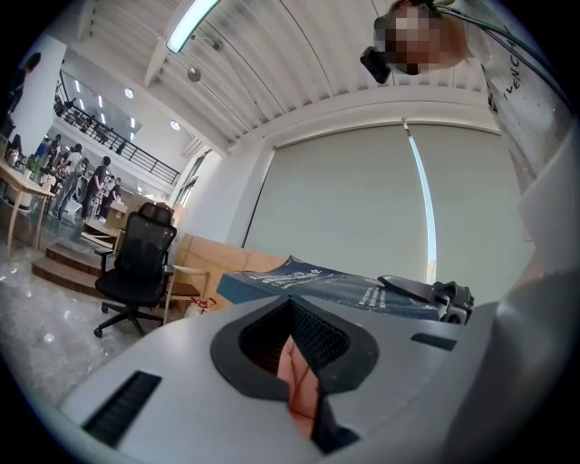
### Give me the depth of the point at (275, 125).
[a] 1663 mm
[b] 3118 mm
a

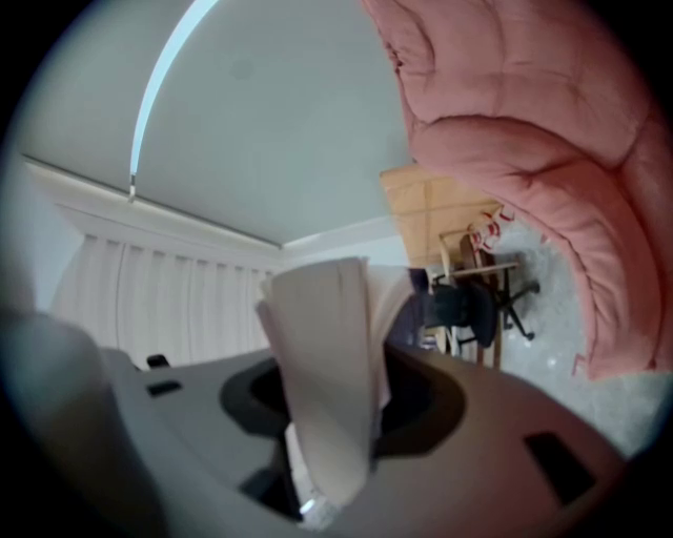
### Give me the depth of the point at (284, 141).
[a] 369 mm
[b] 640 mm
b

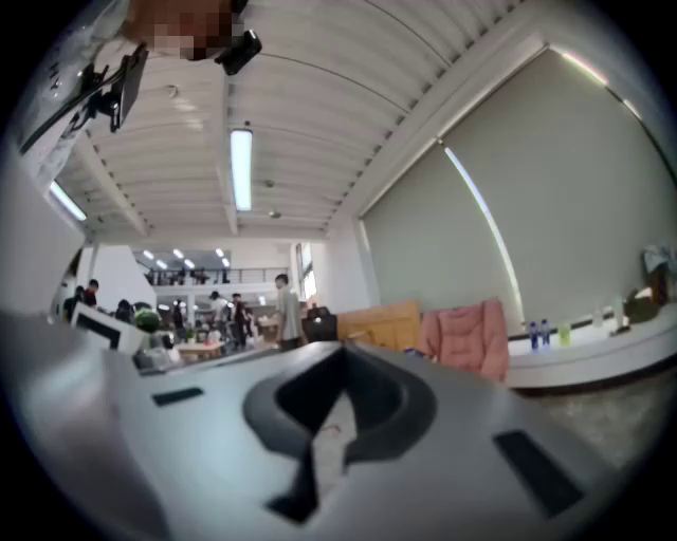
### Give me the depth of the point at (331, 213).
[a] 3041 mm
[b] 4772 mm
a

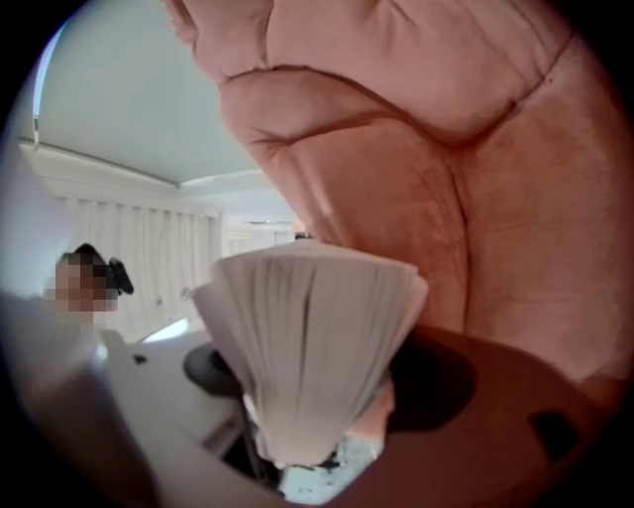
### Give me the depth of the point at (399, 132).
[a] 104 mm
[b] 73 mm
a

